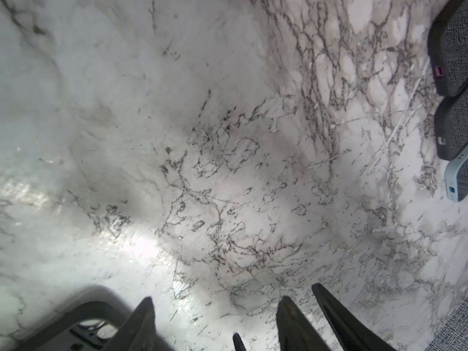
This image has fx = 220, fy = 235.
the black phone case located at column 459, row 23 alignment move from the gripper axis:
Right 190 millimeters, then up 119 millimeters.
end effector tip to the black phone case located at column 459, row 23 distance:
262 millimeters.
